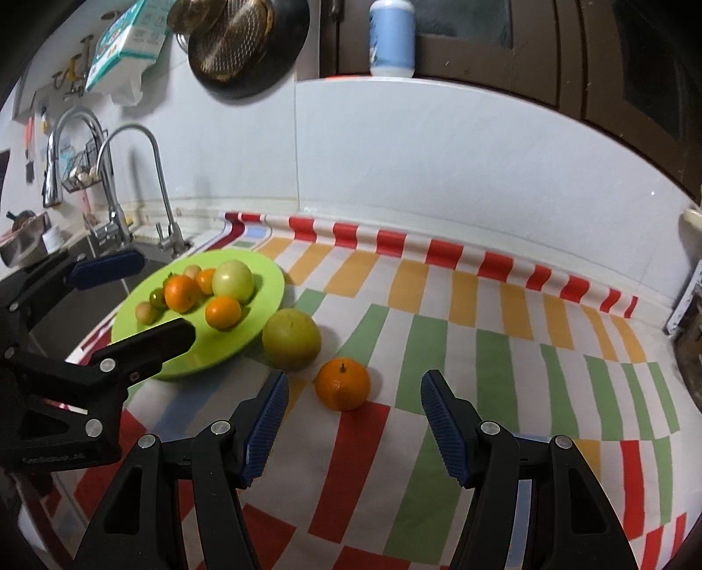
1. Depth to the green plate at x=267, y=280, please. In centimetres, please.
29.7cm
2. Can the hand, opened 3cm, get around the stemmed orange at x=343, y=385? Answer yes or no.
No
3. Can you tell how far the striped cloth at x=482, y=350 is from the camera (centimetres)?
24.1cm
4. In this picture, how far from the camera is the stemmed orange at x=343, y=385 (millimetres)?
179mm
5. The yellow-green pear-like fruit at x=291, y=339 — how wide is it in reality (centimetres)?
4.8cm
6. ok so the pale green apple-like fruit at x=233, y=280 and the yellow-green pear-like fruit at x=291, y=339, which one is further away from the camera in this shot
The pale green apple-like fruit
